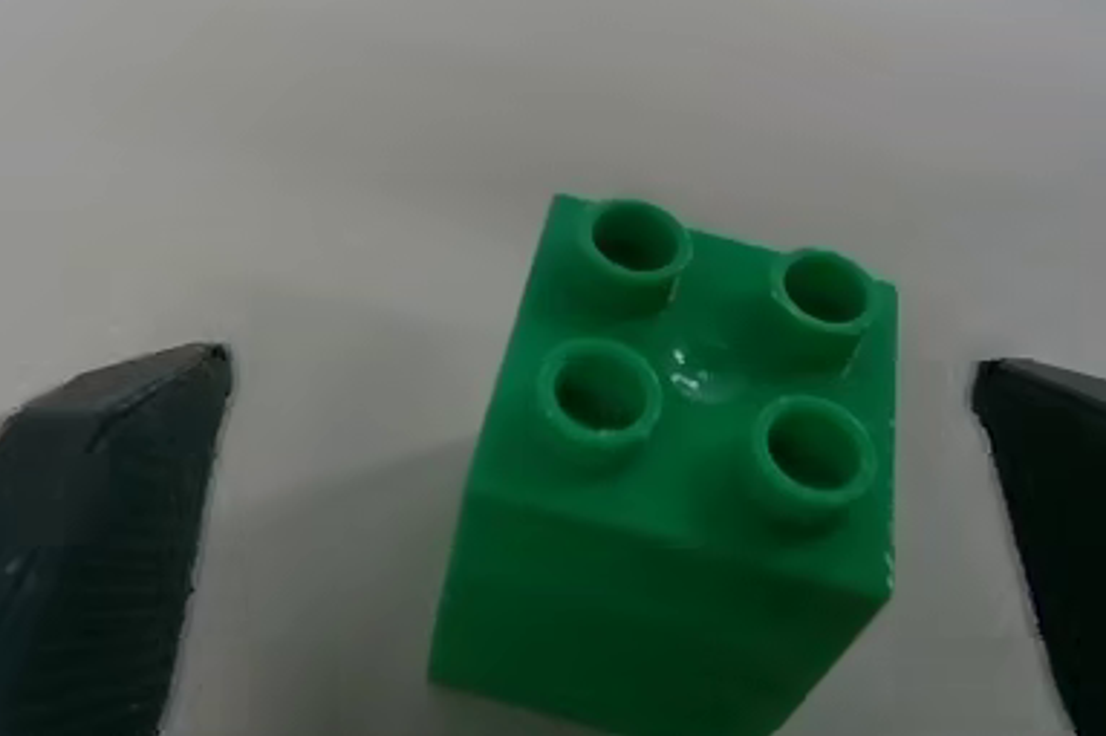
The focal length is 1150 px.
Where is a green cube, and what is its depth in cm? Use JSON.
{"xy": [671, 561], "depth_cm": 8.2}
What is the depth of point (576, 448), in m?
0.080
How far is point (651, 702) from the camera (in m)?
0.098
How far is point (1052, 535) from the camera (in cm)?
8.8
